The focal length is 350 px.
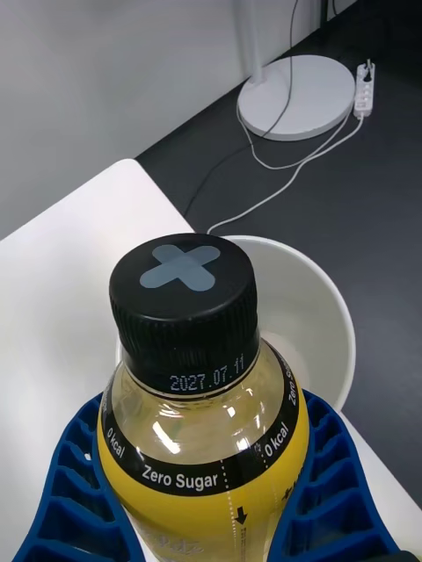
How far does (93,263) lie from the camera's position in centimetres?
66.7

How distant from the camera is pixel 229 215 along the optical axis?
5.080 ft

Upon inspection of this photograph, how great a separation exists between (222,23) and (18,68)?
3.105 feet

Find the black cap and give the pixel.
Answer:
(185, 303)

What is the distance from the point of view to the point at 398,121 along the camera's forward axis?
1572 mm

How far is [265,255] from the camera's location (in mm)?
345

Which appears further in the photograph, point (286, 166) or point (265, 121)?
point (265, 121)

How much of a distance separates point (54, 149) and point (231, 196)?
0.82 m

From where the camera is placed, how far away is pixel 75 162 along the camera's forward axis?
5.408 feet

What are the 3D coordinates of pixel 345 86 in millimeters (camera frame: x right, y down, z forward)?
(681, -972, 1678)

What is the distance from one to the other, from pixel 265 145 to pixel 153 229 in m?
1.24

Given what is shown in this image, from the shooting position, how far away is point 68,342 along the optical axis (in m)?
0.61

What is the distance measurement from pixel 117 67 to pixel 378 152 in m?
1.19

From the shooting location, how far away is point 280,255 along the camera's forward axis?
33.4 centimetres

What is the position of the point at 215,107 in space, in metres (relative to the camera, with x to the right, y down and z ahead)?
(0.047, -0.977, 1.900)

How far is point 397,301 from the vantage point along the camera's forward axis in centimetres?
121.4

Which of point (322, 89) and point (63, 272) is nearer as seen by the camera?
point (63, 272)

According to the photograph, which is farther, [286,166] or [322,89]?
[322,89]
